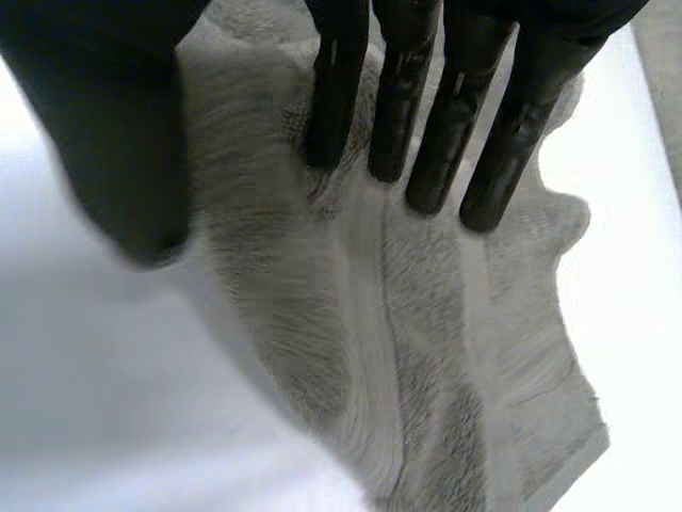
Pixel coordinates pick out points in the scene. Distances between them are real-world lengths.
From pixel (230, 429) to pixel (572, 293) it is 28.8 centimetres.
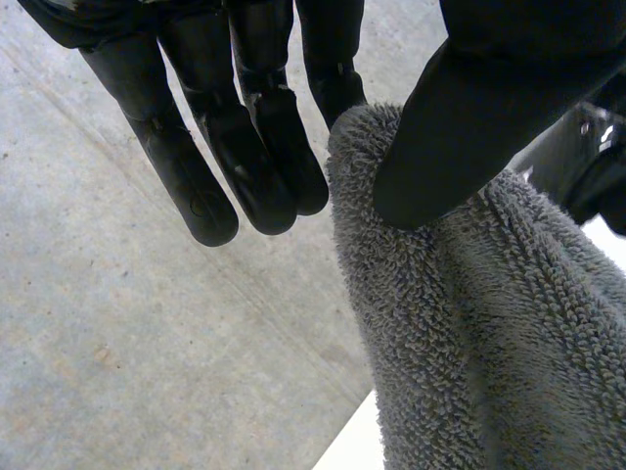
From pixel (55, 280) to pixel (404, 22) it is 102.5 centimetres.
